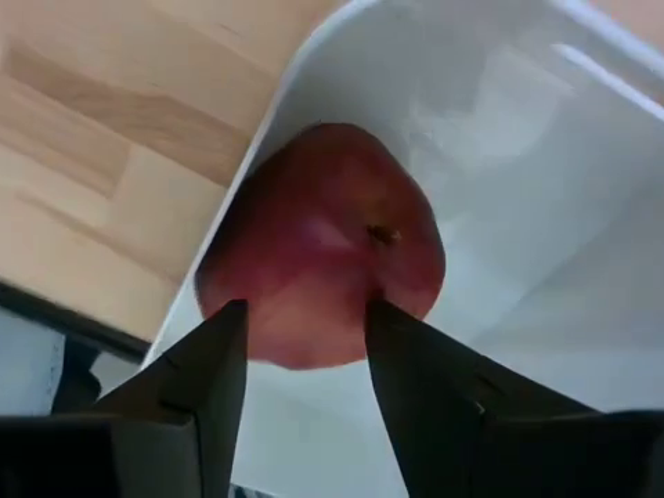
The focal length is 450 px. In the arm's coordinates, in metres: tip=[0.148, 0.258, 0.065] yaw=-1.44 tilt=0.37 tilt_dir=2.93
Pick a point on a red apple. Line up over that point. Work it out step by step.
Red apple: at (327, 242)
Where the gripper would land: (322, 307)
Gap right in the image ≈ -0.001 m
Gap up in the image ≈ 0.015 m
Image right, in the arm's axes = (cos(yaw), sin(yaw)) = (cos(-1.44), sin(-1.44)) = (0.130, -0.991)
Image up, in the arm's axes = (-sin(yaw), cos(yaw)) = (0.991, 0.130)
Move = gap right · image right + gap up · image up = -0.001 · (0.130, -0.991) + 0.015 · (0.991, 0.130) = (0.015, 0.003) m
New position = tip + move = (0.148, 0.258) + (0.015, 0.003) = (0.163, 0.261) m
Distance to move = √(0.015² + 0.003²) = 0.015 m
Lined up already (within 0.02 m)? 0.015 < 0.02, so yes
